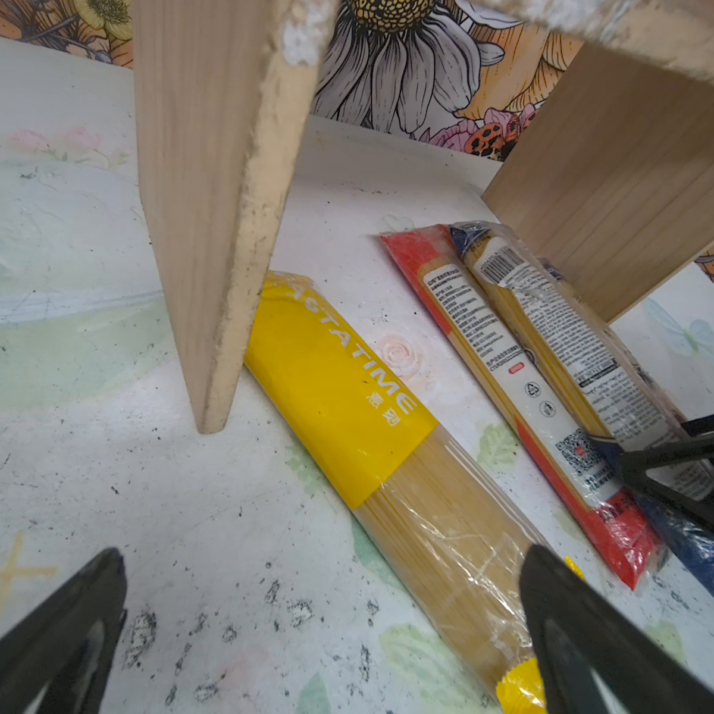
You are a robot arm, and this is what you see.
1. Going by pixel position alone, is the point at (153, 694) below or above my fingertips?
below
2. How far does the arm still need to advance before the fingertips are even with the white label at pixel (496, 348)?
roughly 20.3 cm
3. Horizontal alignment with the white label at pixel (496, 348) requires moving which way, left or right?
right
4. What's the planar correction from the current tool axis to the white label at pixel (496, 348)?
13.0 cm right, 4.9 cm down
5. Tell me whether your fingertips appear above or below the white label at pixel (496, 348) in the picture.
below
